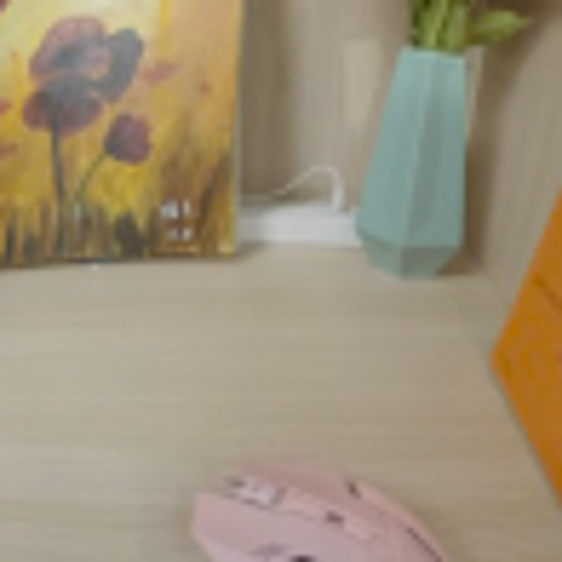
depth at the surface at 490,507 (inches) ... 8.6
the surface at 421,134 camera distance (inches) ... 14.4
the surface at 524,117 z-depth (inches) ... 14.7
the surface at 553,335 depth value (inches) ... 9.8
